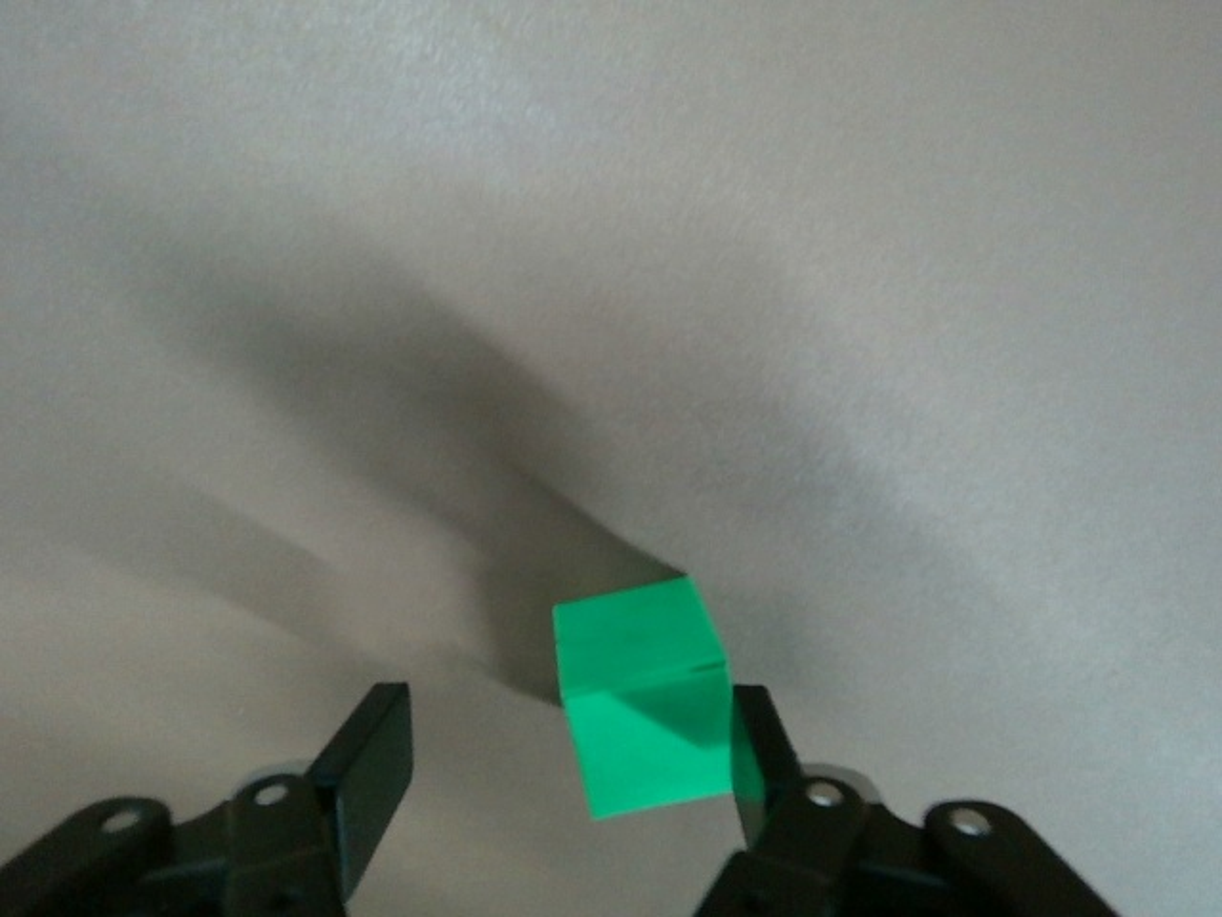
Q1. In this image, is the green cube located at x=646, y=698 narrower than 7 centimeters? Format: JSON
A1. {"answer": true}

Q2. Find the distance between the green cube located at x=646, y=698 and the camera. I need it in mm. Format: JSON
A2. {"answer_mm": 138}

